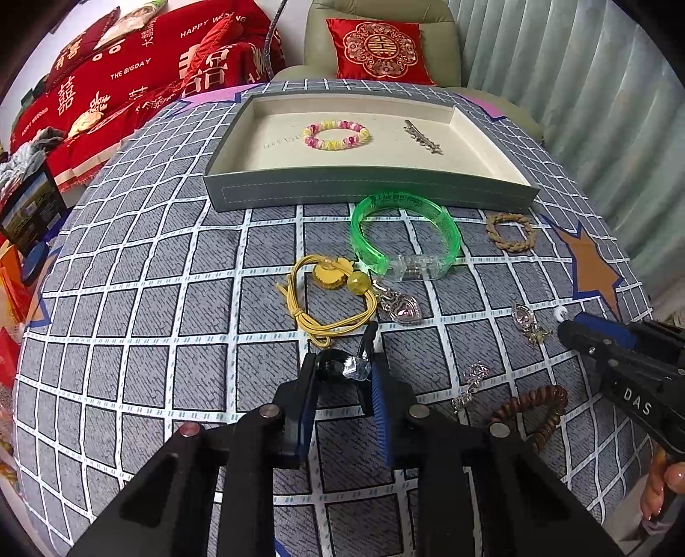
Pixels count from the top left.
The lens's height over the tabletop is 0.132 meters.
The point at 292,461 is 0.050 meters above the tabletop.
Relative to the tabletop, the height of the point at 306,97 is 0.024 meters.
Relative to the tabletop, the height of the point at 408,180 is 0.025 meters.
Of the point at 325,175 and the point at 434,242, the point at 325,175 is higher.
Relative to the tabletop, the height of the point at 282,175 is 0.030 meters.
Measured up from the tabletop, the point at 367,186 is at 0.019 meters.
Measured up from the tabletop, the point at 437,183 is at 0.024 meters.
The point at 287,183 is 0.022 meters above the tabletop.
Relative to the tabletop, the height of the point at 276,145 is 0.000 meters.
